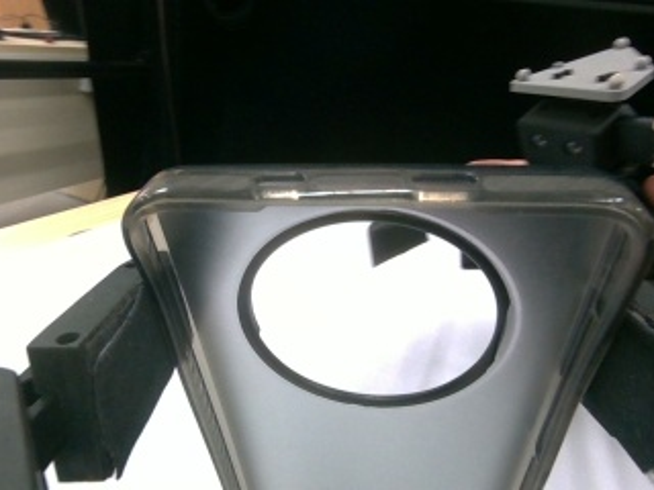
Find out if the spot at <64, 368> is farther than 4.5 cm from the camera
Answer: Yes.
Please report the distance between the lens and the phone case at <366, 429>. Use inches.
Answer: 3.5 in.
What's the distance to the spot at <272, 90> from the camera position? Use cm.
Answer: 141.9 cm.
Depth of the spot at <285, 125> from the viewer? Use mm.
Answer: 1437 mm.
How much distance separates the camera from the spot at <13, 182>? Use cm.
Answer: 145.5 cm.
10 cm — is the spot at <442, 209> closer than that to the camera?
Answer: Yes.
